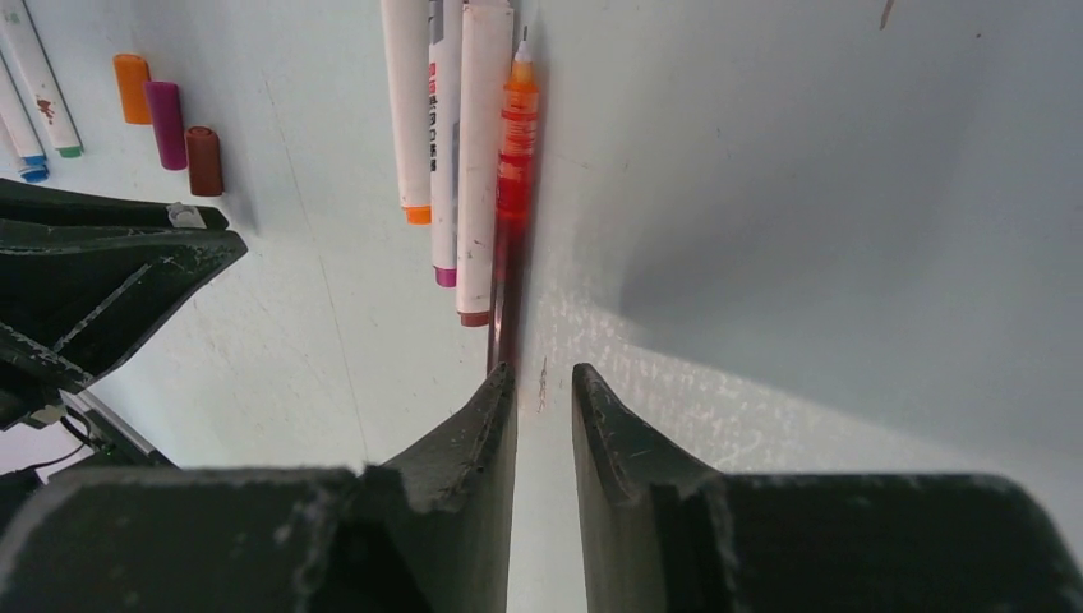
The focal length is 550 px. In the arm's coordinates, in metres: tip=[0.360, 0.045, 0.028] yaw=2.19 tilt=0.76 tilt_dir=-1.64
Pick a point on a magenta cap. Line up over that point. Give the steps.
Magenta cap: at (160, 90)
Going straight down, the gripper lands at: (585, 343)
Gap right in the picture ≈ -0.217 m
Gap up in the picture ≈ 0.068 m
Picture right, in the arm's axes = (cos(yaw), sin(yaw)) = (cos(2.19), sin(2.19)) = (-0.580, 0.814)
Picture up, in the arm's axes = (-sin(yaw), cos(yaw)) = (-0.814, -0.580)
Move = gap right * picture right + gap up * picture up = -0.217 * (-0.580, 0.814) + 0.068 * (-0.814, -0.580) = (0.071, -0.216) m
Goal = tip + move = (0.360, 0.045) + (0.071, -0.216) = (0.431, -0.171) m
Length of the move = sqrt(0.071^2 + (-0.216)^2) = 0.227 m
Lined up before the move (within 0.02 m)? 0.227 >= 0.02, so no
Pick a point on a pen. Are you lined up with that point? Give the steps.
Pen: at (520, 90)
Going straight down, the gripper lands at: (585, 343)
Gap right in the picture ≈ -0.016 m
Gap up in the picture ≈ 0.071 m
Picture right, in the arm's axes = (cos(yaw), sin(yaw)) = (cos(2.19), sin(2.19)) = (-0.580, 0.814)
Picture up, in the arm's axes = (-sin(yaw), cos(yaw)) = (-0.814, -0.580)
Move = gap right * picture right + gap up * picture up = -0.016 * (-0.580, 0.814) + 0.071 * (-0.814, -0.580) = (-0.049, -0.054) m
Goal = tip + move = (0.360, 0.045) + (-0.049, -0.054) = (0.311, -0.009) m
Length of the move = sqrt((-0.049)^2 + (-0.054)^2) = 0.073 m
Lined up (within 0.02 m)? 0.073 >= 0.02, so no
